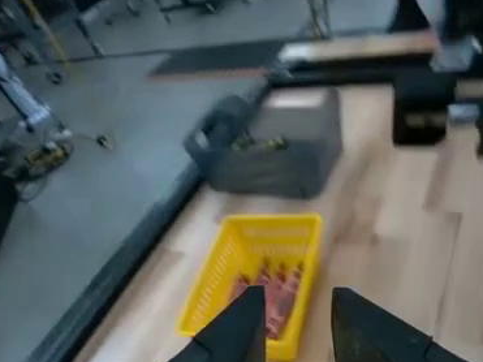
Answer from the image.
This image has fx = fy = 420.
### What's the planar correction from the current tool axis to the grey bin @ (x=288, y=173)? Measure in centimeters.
2.1 centimeters right / 5.5 centimeters down

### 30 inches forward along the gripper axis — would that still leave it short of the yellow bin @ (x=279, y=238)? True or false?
False

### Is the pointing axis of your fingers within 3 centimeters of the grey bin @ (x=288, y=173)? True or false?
False

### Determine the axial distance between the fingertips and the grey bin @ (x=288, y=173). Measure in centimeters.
Around 41.6 centimeters

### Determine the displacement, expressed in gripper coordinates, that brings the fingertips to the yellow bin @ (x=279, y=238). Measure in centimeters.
0.8 centimeters right / 11.3 centimeters down / 34.2 centimeters forward

